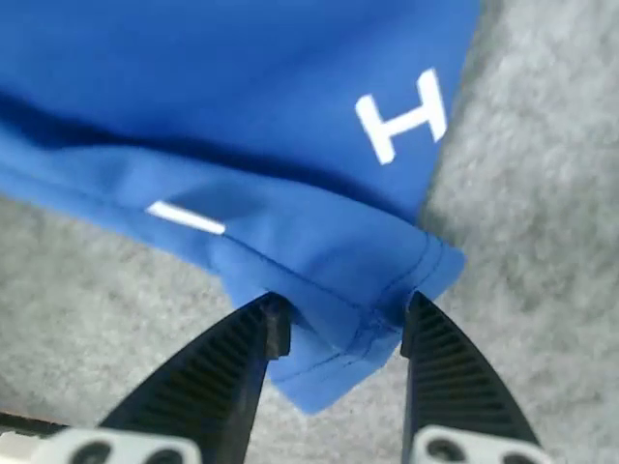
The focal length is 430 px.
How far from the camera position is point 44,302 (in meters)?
0.174

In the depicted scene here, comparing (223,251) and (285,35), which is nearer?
(285,35)

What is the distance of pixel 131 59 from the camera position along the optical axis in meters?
0.116

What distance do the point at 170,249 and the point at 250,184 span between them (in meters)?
0.043

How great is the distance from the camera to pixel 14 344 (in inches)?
7.62

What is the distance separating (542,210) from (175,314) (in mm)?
132

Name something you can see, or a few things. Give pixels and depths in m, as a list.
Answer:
- blue shirt (243,97): 0.118 m

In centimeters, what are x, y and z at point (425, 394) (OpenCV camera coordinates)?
(2.2, 3.3, 8.9)

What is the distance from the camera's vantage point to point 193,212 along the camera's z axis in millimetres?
136

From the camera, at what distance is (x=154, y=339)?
179 mm

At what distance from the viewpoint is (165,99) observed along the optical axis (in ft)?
0.397

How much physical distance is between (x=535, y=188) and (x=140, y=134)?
0.113 m

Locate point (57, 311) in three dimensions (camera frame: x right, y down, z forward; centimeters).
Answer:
(-10.6, 3.2, 17.7)

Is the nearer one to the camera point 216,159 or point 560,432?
point 216,159

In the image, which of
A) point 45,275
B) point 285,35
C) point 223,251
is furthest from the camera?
point 45,275

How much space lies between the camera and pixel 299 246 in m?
0.127

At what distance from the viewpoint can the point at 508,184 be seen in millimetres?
121

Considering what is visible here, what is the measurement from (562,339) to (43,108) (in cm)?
18.0
